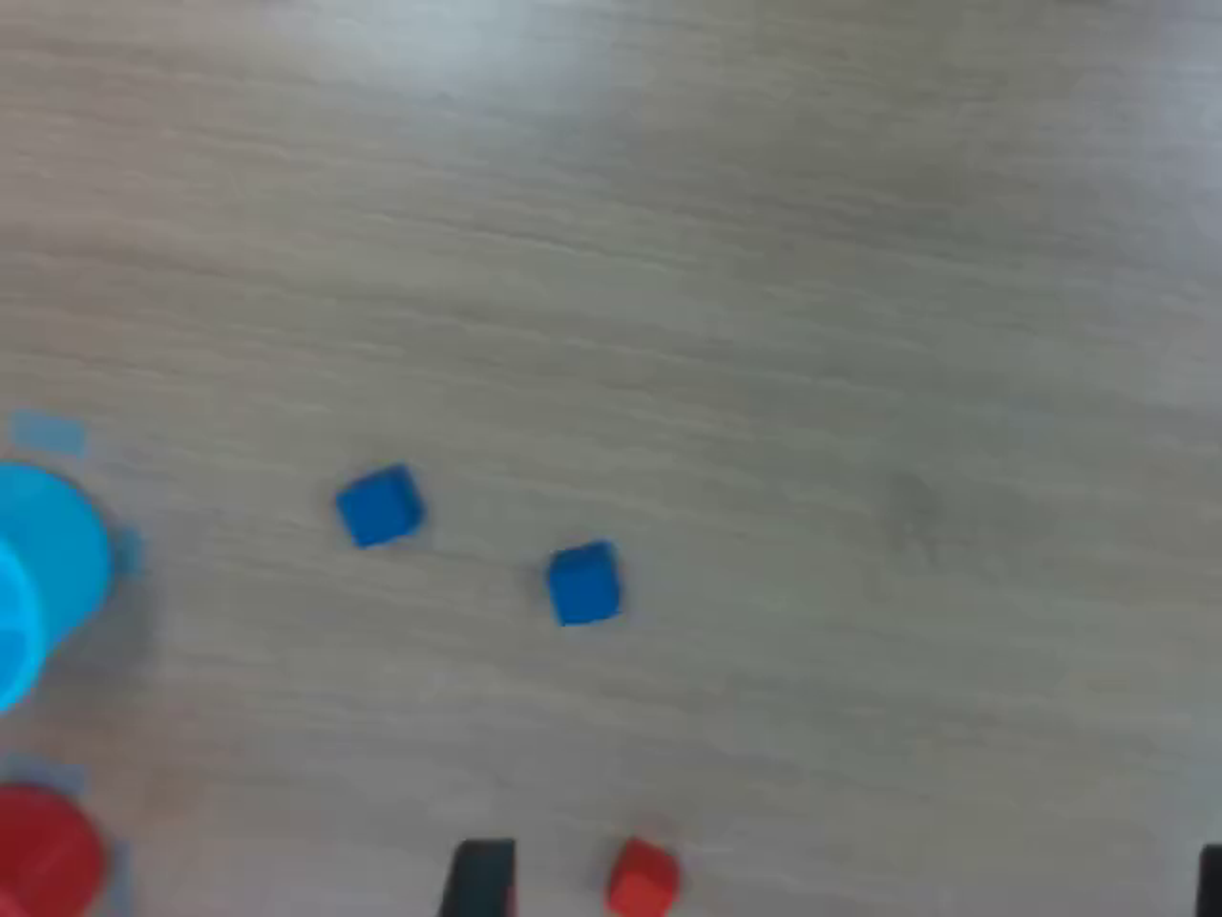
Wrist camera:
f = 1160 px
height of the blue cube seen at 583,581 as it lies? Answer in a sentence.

It's 2.8 cm tall.

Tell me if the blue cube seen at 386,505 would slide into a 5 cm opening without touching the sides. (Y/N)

Y

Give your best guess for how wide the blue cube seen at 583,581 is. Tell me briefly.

Something like 2.9 cm.

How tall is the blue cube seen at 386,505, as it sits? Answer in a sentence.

It's 2.7 cm tall.

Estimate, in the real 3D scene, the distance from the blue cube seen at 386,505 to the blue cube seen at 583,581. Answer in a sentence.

I'd say 8.8 cm.

